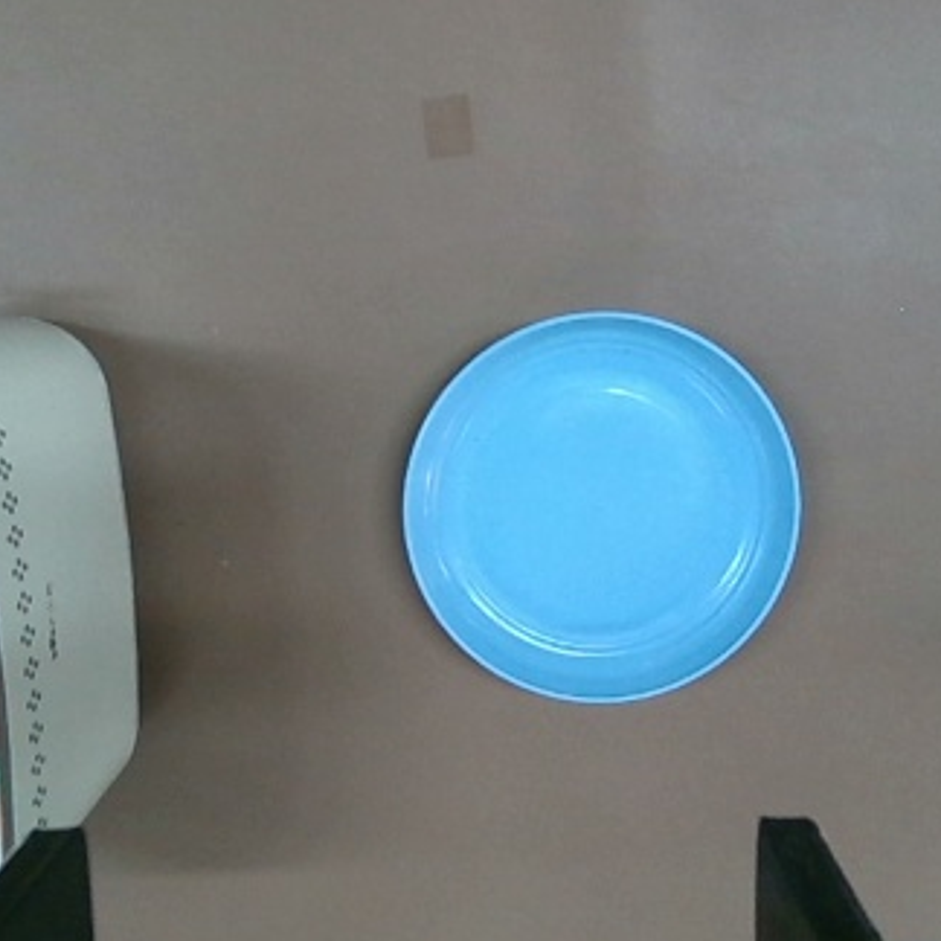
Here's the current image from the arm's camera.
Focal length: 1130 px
the plate near 599,489_width: 20.0 cm
